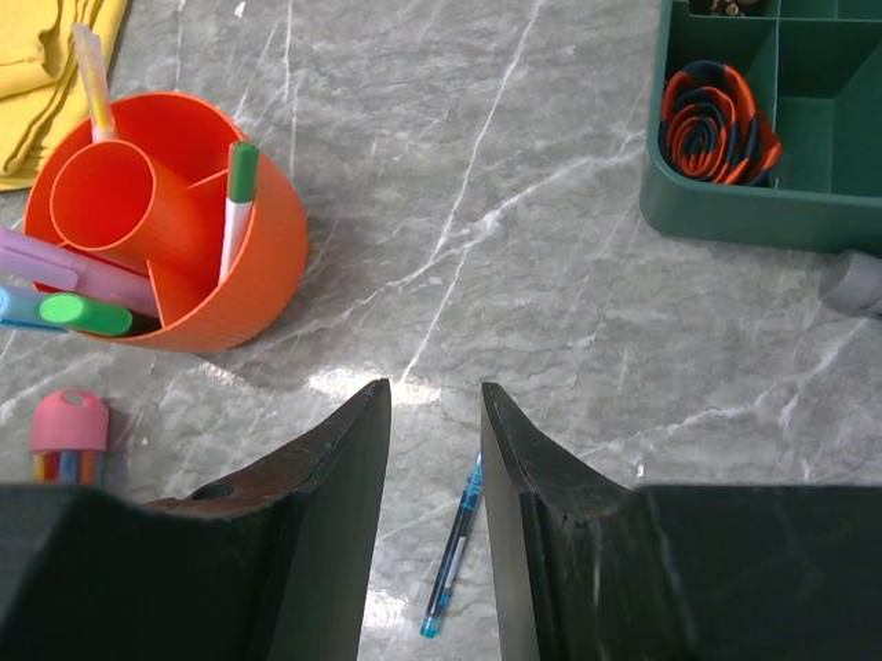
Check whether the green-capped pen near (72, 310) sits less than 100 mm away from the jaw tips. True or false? false
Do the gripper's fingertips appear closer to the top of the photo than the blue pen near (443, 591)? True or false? True.
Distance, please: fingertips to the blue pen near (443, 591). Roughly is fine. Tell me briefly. Something like 213 mm.
